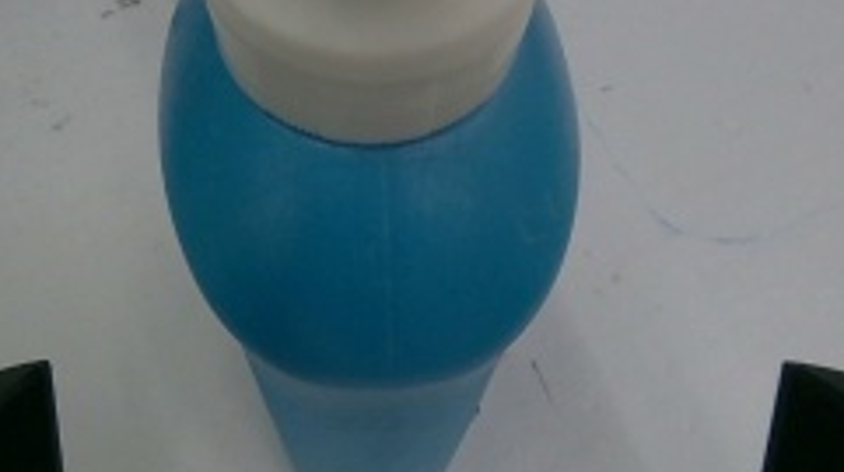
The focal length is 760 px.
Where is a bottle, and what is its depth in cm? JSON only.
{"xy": [369, 113], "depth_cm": 7.1}
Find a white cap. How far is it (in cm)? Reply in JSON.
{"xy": [372, 19], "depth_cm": 6.1}
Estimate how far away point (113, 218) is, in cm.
26.9
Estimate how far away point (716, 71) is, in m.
0.283
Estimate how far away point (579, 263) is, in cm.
26.0
